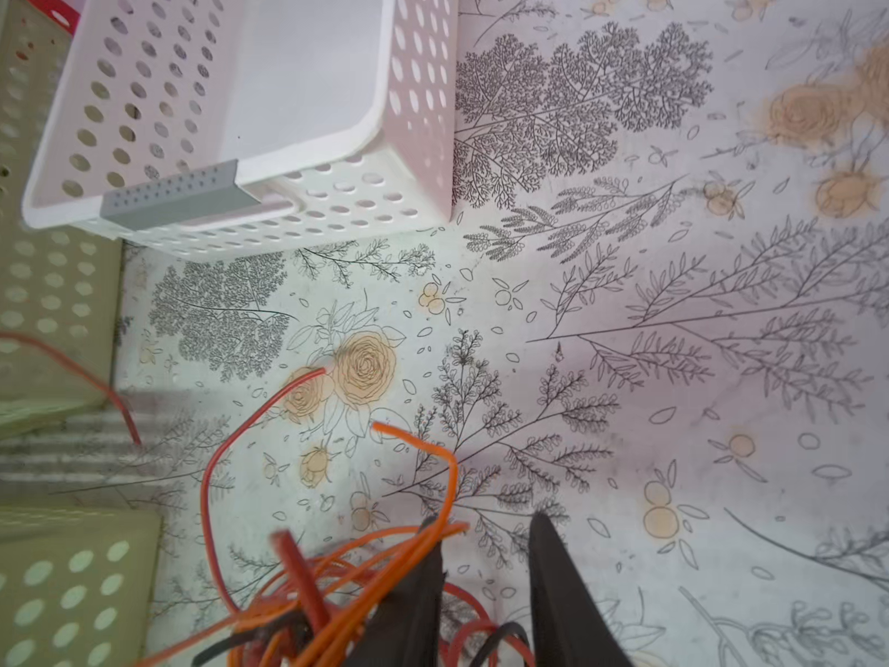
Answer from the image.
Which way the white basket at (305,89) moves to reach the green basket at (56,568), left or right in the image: left.
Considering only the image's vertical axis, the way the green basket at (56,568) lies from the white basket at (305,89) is down.
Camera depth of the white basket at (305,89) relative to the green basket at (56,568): farther.
